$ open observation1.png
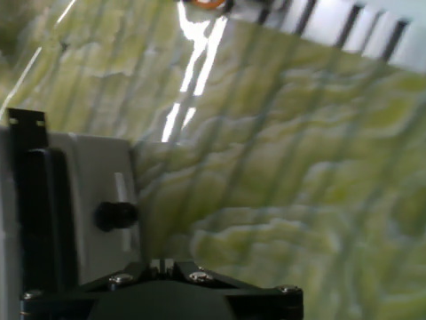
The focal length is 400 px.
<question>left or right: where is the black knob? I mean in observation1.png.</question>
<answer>Left</answer>
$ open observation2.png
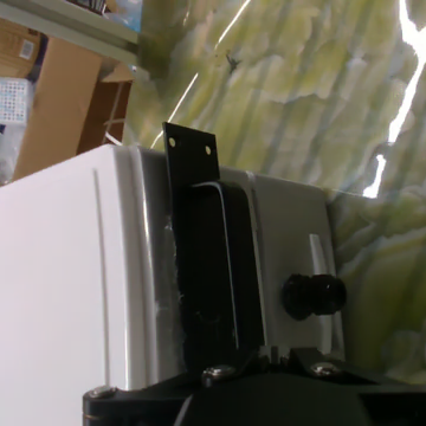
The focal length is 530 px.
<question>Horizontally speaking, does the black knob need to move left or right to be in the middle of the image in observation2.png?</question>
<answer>Left</answer>
